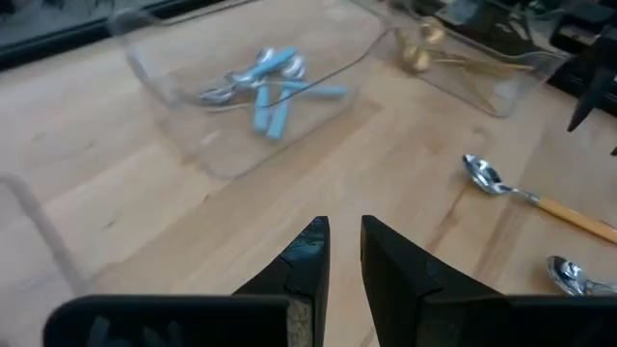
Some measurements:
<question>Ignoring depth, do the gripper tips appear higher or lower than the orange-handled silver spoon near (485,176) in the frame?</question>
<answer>lower</answer>
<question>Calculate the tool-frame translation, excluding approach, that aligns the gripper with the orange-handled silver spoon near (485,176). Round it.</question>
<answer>right by 0.19m and down by 0.07m</answer>
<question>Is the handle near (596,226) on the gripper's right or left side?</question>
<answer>right</answer>
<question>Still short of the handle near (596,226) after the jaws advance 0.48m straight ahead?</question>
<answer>no</answer>
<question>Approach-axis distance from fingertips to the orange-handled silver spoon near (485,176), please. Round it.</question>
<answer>~0.25m</answer>
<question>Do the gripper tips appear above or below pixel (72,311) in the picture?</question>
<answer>above</answer>
